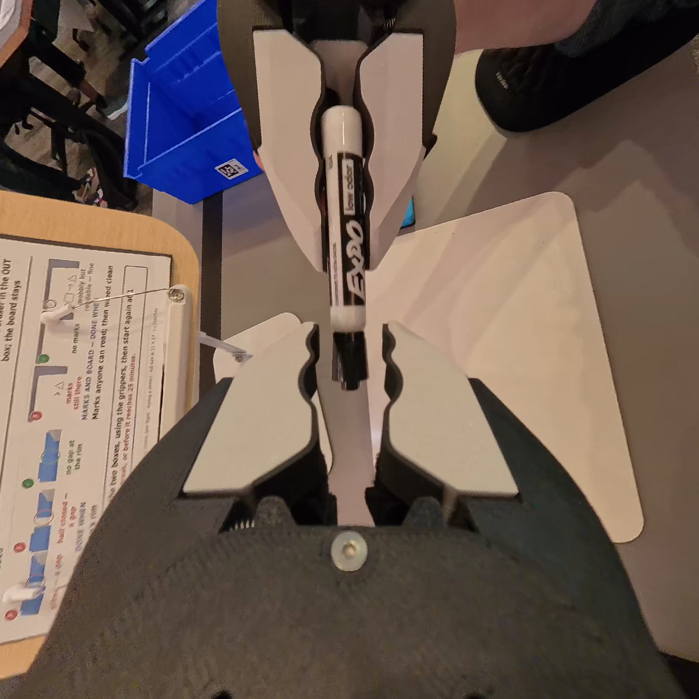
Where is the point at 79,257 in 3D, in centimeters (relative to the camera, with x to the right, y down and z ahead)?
(-21.9, -7.5, 23.8)

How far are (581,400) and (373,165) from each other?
0.885ft

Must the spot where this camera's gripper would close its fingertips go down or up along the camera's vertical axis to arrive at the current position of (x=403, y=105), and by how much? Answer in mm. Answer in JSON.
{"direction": "up", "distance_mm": 92}

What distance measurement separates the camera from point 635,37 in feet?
0.852

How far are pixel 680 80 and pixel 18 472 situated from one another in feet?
2.042

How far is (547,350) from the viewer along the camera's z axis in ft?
0.909

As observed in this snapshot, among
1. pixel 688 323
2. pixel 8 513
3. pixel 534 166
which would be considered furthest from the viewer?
pixel 534 166

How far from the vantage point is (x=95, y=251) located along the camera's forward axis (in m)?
0.242

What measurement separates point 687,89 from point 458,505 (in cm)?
42.4

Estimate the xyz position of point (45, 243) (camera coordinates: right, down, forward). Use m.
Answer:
(-0.240, -0.084, 0.232)

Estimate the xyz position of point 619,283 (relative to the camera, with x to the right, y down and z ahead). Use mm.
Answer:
(240, -59, 261)

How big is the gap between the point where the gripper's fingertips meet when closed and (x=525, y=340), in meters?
0.222

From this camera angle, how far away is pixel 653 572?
23.1 cm

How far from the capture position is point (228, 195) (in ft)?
1.621

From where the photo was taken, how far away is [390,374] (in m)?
0.101

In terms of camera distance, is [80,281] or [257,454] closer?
[257,454]

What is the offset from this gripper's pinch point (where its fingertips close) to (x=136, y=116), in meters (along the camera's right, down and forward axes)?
(-0.341, -0.362, 0.326)

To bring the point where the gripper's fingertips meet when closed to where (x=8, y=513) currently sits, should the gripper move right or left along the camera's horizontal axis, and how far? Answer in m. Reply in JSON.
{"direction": "left", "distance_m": 0.237}

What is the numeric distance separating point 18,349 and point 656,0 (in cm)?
56.5

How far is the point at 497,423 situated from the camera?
0.253ft

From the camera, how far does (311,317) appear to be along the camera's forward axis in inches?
15.64

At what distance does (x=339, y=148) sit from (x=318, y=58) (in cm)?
3.4

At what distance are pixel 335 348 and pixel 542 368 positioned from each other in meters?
0.237

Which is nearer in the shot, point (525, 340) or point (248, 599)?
point (248, 599)

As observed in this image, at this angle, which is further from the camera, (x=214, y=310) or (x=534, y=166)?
(x=214, y=310)

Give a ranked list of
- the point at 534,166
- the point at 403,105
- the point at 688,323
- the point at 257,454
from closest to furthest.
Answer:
the point at 257,454
the point at 403,105
the point at 688,323
the point at 534,166

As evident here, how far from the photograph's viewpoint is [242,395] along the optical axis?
86 mm
